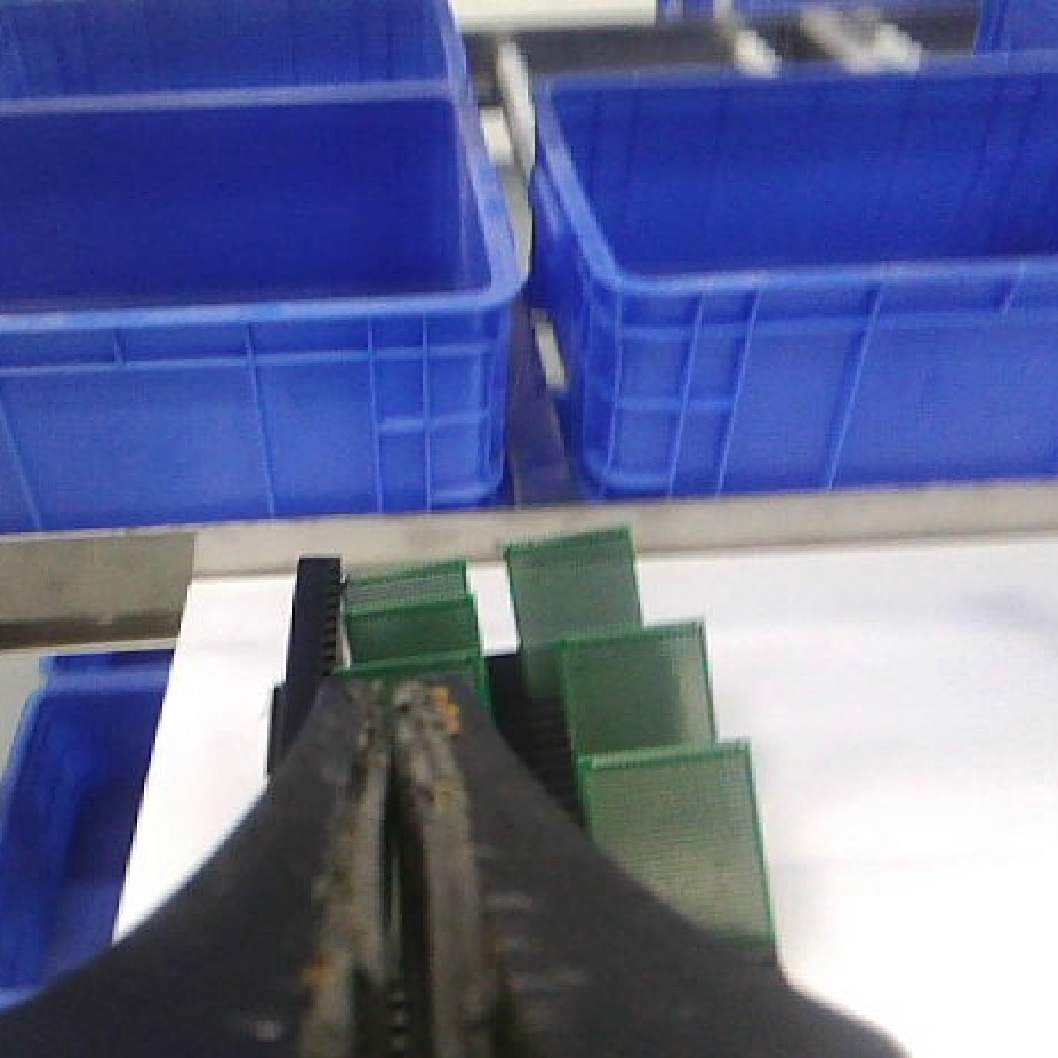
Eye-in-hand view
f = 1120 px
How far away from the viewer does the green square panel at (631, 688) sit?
I'd estimate 459mm.
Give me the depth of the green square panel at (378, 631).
I'd say 495mm.
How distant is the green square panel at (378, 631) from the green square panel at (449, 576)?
~44mm
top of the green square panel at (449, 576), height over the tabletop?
Its top is 89mm up.
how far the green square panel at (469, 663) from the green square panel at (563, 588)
It's about 84mm.
